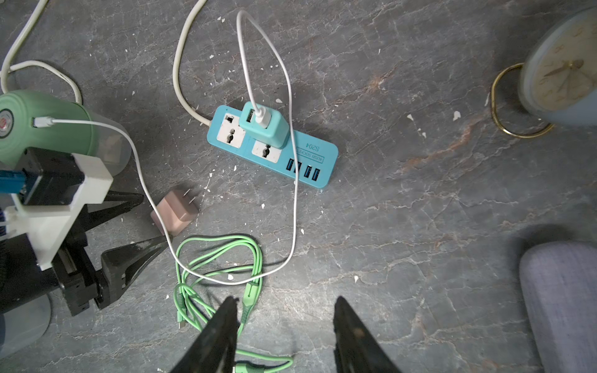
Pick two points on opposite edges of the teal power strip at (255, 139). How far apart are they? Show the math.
True size: about 15.7 cm
Opposite edges: (211, 124), (333, 168)
Apparent size = sqrt((333 - 211)^2 + (168 - 124)^2) = 130 px
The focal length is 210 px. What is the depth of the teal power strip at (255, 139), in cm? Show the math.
Distance from the camera = focal length * true size / apparent size = 210 * 15.7 / 130 = 25.4 cm
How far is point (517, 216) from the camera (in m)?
0.22
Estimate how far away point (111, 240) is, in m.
0.31
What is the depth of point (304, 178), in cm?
23.4
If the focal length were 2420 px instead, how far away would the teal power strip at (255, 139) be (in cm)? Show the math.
Distance from the camera = focal length * true size / apparent size = 2420 * 15.7 / 130 = 292.3 cm
